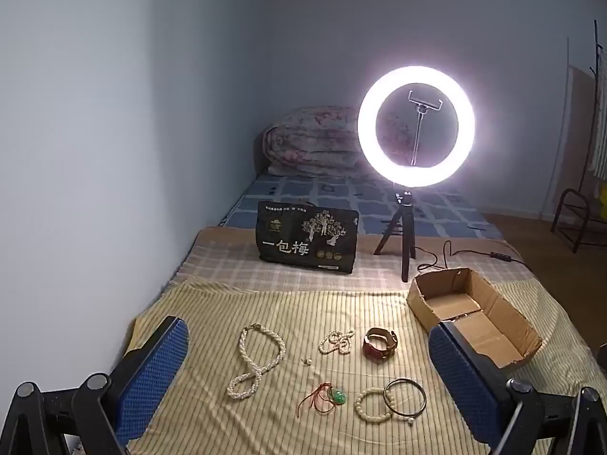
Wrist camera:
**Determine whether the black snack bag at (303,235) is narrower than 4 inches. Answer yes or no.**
No.

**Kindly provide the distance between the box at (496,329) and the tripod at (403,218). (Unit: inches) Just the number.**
12.8

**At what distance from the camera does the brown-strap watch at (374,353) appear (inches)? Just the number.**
17.8

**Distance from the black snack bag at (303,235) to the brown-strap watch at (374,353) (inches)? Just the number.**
12.5

